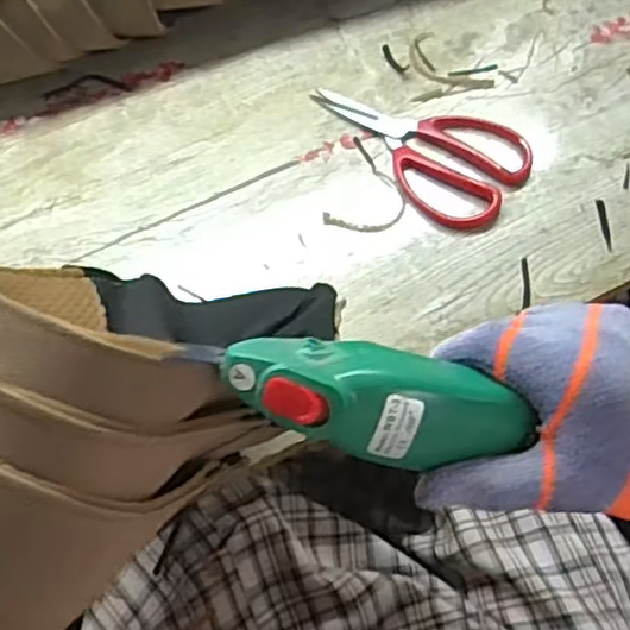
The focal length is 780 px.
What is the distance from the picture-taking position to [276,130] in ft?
2.180

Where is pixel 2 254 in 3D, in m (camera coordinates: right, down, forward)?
(-0.241, -0.047, 0.609)

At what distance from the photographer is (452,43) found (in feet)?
2.308

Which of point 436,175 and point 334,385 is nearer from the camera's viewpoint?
point 334,385

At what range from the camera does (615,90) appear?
2.179ft

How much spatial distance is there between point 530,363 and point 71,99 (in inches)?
20.94

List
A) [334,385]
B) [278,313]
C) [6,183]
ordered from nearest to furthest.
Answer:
1. [334,385]
2. [278,313]
3. [6,183]

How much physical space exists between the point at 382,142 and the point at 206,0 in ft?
0.684

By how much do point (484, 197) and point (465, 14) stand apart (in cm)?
22.2

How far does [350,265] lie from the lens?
1.934 feet

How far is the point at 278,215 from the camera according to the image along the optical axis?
616 millimetres

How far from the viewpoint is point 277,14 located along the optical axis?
2.412ft

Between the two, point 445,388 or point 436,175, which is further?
point 436,175

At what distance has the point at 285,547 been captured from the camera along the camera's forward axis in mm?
511

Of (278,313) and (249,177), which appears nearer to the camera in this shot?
(278,313)

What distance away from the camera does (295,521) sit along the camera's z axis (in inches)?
21.35

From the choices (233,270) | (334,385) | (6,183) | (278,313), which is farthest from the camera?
(6,183)

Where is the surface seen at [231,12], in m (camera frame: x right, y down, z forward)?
(-0.079, -0.287, 0.733)

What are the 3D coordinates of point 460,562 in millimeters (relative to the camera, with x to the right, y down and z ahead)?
(98, 167, 534)

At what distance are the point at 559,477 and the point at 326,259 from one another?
0.311 metres

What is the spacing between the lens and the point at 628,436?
30.8 centimetres

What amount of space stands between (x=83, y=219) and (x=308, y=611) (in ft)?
1.121

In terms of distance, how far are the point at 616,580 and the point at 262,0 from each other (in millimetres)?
580
